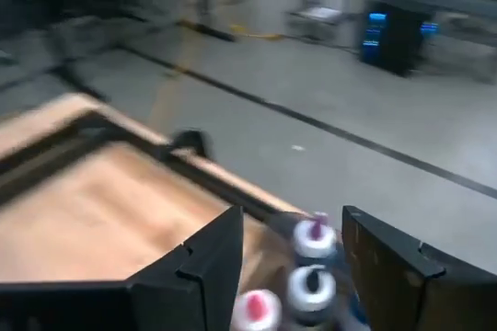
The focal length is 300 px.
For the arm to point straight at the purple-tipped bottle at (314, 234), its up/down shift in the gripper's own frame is 0.073 meters down.
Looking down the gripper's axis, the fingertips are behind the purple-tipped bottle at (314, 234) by 0.099 meters.
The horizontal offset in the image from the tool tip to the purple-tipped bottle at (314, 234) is 0.026 meters right.
